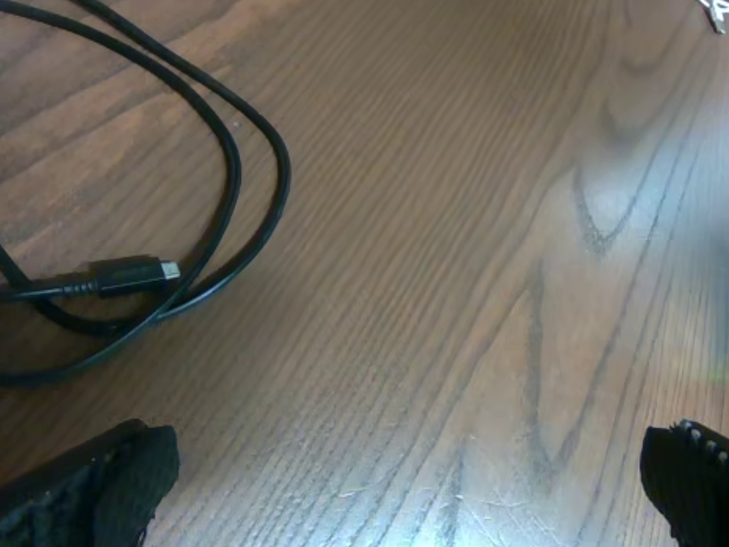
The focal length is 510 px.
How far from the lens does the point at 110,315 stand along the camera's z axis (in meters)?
0.184

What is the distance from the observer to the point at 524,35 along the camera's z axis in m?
0.332

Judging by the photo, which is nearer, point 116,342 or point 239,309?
point 116,342

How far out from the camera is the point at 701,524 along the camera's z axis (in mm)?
79

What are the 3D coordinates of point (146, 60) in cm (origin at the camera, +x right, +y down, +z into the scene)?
(-8.9, -8.8, 21.7)

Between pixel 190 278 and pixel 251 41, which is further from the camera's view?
pixel 251 41

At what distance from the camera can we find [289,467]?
191 millimetres

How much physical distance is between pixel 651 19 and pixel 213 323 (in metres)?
0.442

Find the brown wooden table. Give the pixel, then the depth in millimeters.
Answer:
[566, 224], 291 millimeters

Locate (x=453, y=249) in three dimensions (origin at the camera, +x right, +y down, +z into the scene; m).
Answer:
(0.045, -0.012, 0.252)

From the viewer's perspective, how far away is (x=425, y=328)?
23.2cm

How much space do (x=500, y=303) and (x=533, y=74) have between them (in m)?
0.166

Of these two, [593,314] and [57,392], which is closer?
[57,392]

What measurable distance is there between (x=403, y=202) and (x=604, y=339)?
0.138 m

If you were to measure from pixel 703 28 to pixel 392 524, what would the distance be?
0.520 meters

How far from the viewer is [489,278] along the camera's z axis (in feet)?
0.839

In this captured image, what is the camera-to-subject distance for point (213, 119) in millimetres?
220

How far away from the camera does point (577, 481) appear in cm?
23.8
